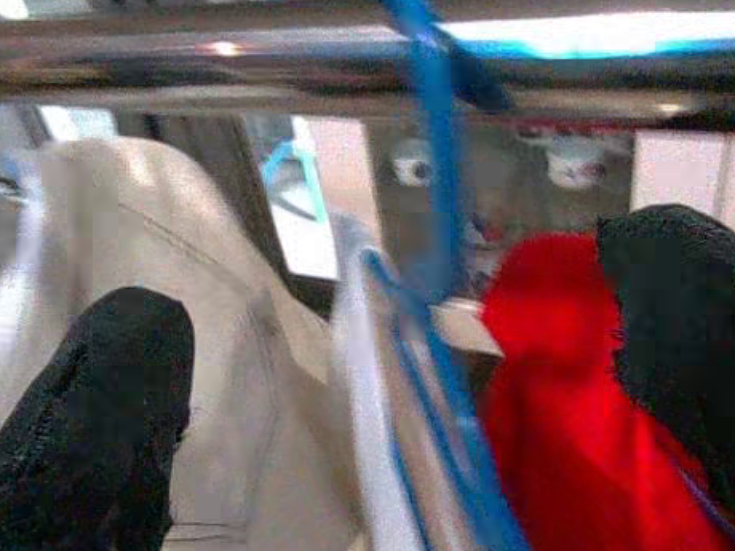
Query: Let me know the depth of the surface at (631, 350).
Result: 9.7 cm
Query: Is the surface at (16, 186) further away from the camera than the surface at (245, 484)?
Result: no
Query: Could you work out the distance between the surface at (0, 479) and the surface at (726, 307)?
Result: 7.9 cm
Query: Tell me how far into the scene the surface at (0, 479) sits, measured from the camera.
Result: 6.2 cm
Query: the depth at the surface at (726, 307)?
Result: 7.5 cm
Query: Between the surface at (631, 350) and the surface at (245, 484), how far is it?
Result: 25.5 cm
